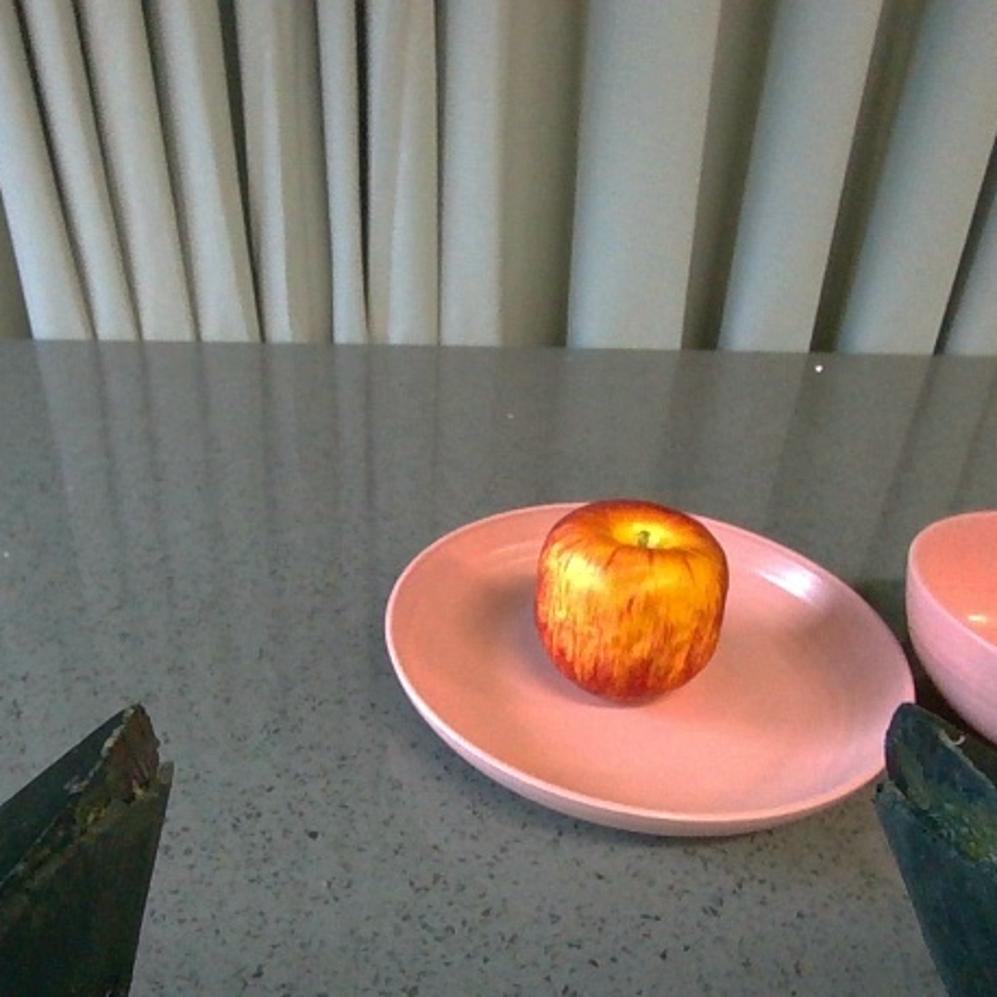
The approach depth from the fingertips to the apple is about 16.6 cm.
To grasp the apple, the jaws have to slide right.
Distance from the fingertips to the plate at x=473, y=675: 23.7 cm.
